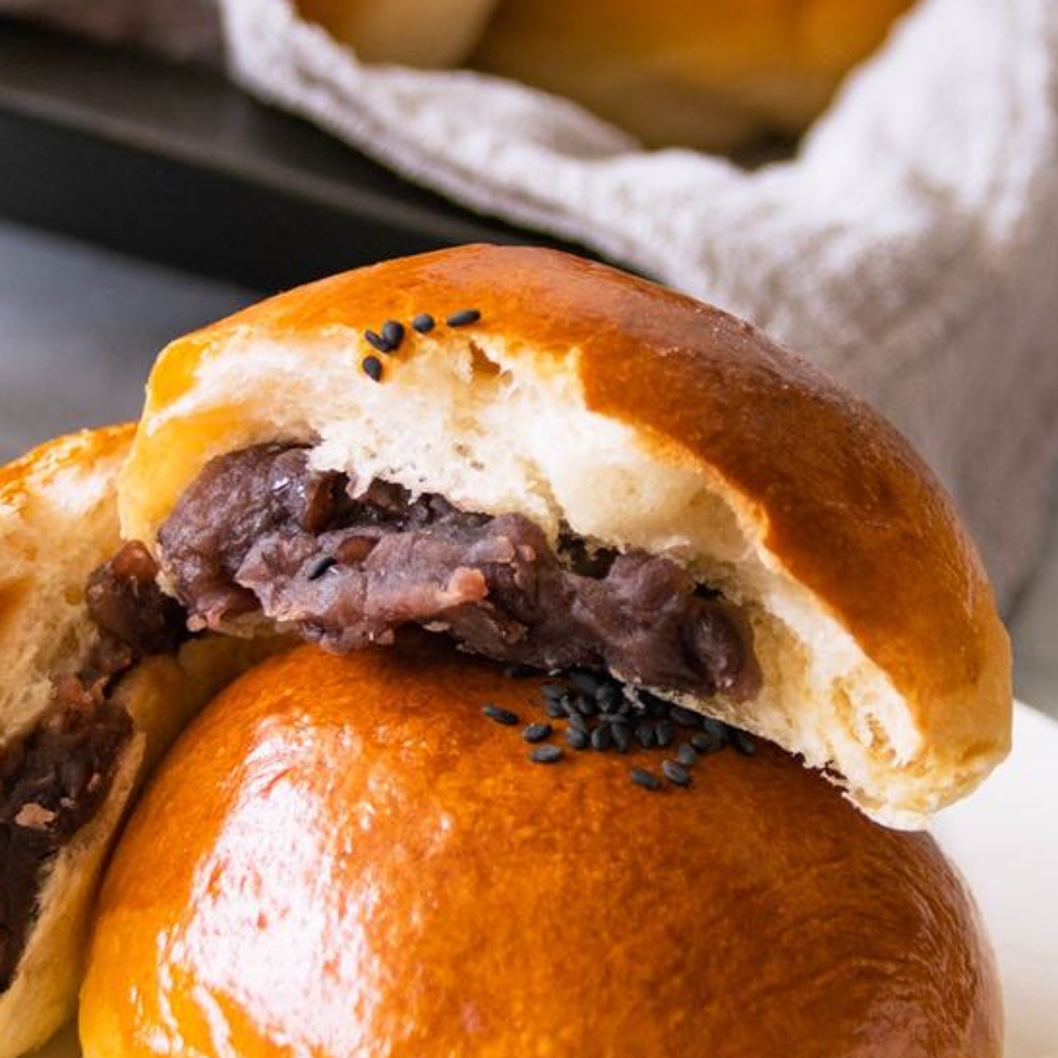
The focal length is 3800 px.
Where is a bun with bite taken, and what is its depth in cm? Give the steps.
Pixel: (577, 509)
Edge pixels: (153, 376), (1006, 639)
Apparent span = sqrt((1006 - 153)**2 + (639 - 376)**2) = 893 px
Actual span ~ 8.3 cm
Depth = focal length * actual span / apparent span = 3800 * 8.3 / 893 = 35.3 cm
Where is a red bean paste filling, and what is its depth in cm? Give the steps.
Pixel: (436, 579)
Edge pixels: (171, 519), (747, 646)
Apparent span = sqrt((747 - 171)**2 + (646 - 519)**2) = 590 px
Actual span ~ 5.6 cm
Depth = focal length * actual span / apparent span = 3800 * 5.6 / 590 = 36.1 cm
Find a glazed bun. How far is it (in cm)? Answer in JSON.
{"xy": [530, 1014], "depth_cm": 33.9}
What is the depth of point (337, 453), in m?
0.364
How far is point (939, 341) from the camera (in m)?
0.498
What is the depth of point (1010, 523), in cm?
51.3
